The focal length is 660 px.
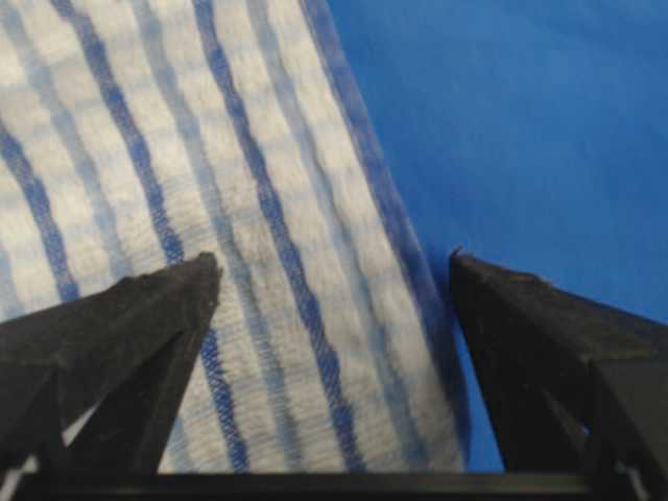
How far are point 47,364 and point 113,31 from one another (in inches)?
4.19

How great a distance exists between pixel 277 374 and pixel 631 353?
94mm

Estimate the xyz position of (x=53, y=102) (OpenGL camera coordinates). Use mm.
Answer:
(-70, 37, -172)

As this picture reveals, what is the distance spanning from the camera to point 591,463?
0.295ft

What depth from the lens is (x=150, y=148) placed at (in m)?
0.172

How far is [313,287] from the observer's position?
169mm

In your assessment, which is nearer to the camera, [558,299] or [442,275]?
[558,299]

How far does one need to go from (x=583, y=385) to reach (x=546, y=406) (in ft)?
0.123

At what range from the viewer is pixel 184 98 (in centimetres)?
17.3

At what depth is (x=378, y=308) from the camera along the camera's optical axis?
17.2cm

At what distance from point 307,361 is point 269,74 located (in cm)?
7.5

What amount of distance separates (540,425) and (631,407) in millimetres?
41

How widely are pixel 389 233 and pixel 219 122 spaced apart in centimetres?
5.3

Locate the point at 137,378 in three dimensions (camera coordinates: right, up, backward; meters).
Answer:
(-0.038, -0.027, -0.136)

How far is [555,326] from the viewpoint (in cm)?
10.6

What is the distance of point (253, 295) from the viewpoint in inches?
6.64

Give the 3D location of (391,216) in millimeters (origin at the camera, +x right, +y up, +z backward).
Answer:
(18, 8, -175)

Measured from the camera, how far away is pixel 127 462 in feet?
0.402

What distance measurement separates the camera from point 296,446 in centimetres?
16.8

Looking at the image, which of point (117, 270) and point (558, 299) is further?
point (117, 270)

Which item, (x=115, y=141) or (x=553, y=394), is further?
(x=115, y=141)
